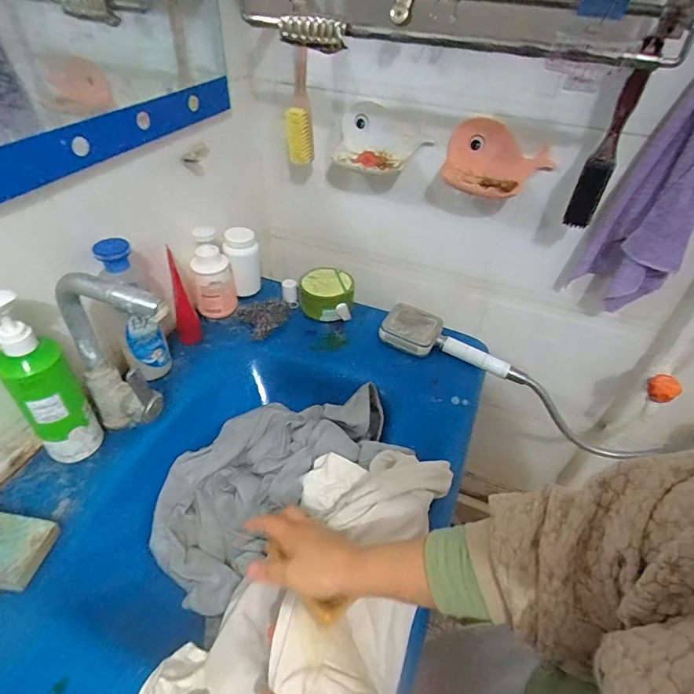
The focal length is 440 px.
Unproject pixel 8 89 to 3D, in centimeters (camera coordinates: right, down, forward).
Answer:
(-69.2, -52.5, 89.5)

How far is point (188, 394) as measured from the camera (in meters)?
0.694

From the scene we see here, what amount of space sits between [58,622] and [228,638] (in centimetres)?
17.5

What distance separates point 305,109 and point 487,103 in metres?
0.277

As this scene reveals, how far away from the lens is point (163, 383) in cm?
67.7

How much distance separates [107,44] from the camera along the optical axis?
0.812 m

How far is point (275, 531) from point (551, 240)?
2.014ft

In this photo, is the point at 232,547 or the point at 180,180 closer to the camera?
the point at 232,547

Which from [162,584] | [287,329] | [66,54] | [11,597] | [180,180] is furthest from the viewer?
[66,54]

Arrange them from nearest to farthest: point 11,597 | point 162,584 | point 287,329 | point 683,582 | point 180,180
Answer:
point 683,582, point 11,597, point 162,584, point 180,180, point 287,329

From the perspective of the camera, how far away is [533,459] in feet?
3.262

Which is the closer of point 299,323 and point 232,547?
point 232,547

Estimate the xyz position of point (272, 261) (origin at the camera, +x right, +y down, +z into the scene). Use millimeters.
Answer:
(-168, -193, 984)

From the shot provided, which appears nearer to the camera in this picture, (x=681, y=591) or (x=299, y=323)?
(x=681, y=591)

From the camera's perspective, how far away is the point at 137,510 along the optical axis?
0.579 m

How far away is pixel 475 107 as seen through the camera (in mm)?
665

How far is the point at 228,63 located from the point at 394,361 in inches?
21.66

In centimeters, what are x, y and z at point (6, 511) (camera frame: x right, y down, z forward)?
(-39.3, 19.0, 50.6)

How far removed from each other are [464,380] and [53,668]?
0.599 meters

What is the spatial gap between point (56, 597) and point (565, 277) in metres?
0.827

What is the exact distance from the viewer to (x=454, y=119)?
2.173ft

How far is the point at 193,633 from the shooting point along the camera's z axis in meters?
0.497

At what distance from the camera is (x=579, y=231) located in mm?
682
